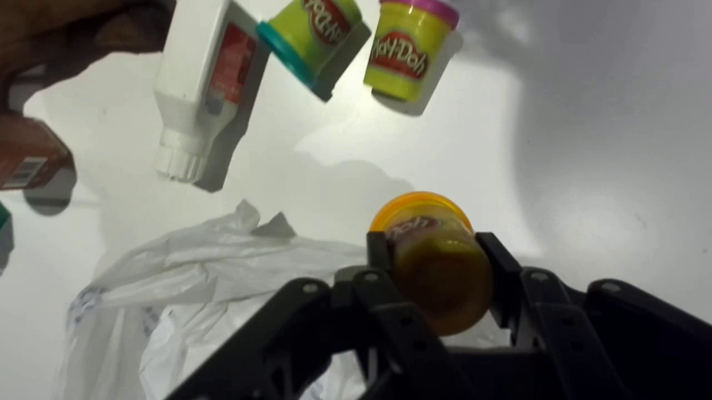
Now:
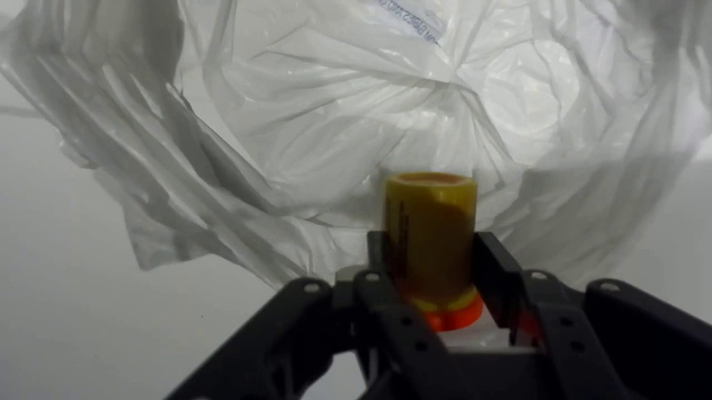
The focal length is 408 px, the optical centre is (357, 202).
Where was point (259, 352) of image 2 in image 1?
on the gripper
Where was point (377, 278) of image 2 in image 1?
on the gripper
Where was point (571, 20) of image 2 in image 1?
hidden
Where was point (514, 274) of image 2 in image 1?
on the gripper
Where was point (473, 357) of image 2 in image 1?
on the gripper
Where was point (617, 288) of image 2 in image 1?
on the gripper
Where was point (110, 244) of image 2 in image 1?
out of view
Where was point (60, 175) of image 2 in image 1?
out of view
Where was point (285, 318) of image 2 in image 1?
on the gripper
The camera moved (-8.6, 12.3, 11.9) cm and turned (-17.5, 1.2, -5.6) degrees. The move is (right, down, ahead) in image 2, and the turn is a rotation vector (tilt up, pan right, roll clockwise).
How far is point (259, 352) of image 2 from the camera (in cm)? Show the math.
In image 1: it moves with the camera, so can't triangulate
Estimated depth ~ 9.2 cm
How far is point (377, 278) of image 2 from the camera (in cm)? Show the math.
In image 1: it moves with the camera, so can't triangulate
Estimated depth ~ 12.5 cm
